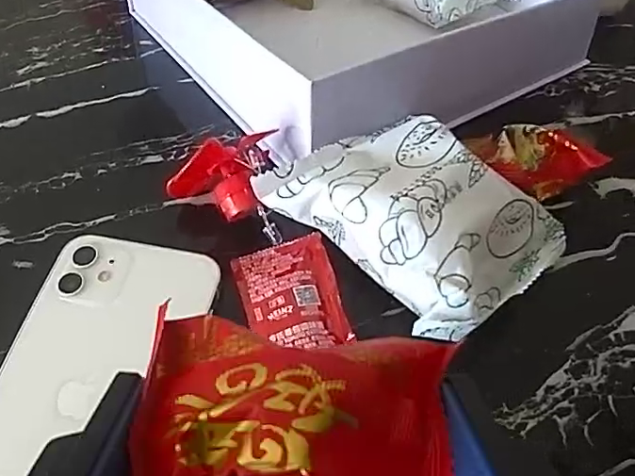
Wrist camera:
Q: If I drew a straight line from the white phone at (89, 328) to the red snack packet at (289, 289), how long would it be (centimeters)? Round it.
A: I get 8 cm.
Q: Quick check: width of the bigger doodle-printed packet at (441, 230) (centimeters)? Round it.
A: 6 cm or so.
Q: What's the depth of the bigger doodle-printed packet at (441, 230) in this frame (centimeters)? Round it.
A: Roughly 19 cm from the viewpoint.
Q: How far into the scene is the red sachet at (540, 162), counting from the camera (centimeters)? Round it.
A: The depth is 25 cm.
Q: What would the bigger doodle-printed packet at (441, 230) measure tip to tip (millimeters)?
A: Maybe 90 mm.
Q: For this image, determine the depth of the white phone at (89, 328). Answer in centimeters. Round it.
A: Depth: 20 cm.
